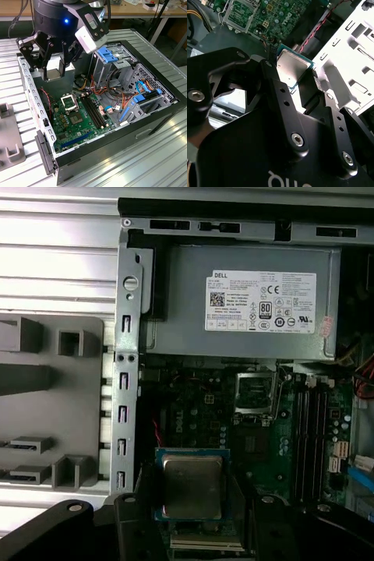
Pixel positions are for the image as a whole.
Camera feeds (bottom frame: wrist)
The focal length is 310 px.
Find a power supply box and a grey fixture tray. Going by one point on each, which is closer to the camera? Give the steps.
Power supply box: pixel (245, 304), depth: about 21.7 cm
Grey fixture tray: pixel (12, 406), depth: about 37.5 cm
Comparison: 21.7 < 37.5
Closer: power supply box
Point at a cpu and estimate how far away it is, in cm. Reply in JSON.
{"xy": [192, 485], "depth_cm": 15.3}
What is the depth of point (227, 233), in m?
0.206
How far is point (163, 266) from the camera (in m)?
0.206
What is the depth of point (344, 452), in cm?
35.1
